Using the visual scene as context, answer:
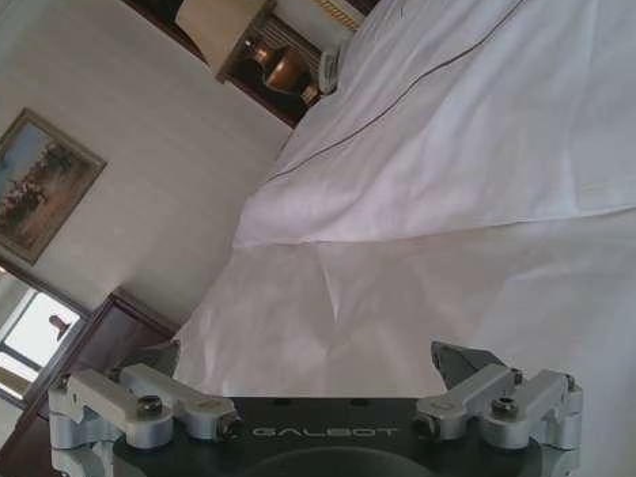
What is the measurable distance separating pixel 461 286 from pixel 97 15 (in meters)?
3.54

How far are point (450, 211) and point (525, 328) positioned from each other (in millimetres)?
172

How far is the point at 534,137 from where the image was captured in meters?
0.35

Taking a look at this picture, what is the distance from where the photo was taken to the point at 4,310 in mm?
3044

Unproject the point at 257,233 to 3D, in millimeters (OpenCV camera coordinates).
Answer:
(-146, -13, 1278)

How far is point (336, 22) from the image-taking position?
2.15m

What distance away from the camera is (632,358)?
24.3 cm

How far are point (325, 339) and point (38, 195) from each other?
10.255ft

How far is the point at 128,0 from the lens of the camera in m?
3.16

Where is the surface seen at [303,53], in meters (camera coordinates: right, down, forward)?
(-0.068, -0.872, 2.495)

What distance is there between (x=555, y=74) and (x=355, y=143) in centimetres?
40.1

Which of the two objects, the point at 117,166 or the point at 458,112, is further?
the point at 117,166

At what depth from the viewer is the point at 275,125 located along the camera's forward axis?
3.56 meters

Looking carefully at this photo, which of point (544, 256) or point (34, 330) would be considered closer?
point (544, 256)

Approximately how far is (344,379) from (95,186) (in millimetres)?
3174

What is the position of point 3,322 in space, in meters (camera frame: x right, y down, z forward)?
(-1.869, 0.503, 3.043)

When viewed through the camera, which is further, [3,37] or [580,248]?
[3,37]

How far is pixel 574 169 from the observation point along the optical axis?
318 mm

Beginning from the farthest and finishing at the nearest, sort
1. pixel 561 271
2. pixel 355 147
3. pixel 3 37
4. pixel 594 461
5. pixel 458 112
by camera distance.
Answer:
pixel 3 37 > pixel 355 147 > pixel 458 112 > pixel 561 271 > pixel 594 461

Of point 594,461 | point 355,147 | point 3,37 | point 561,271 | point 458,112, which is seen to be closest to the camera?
point 594,461

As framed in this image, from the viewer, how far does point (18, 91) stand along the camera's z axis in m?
3.11

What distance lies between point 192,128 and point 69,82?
799mm

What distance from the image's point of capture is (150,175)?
10.923 ft
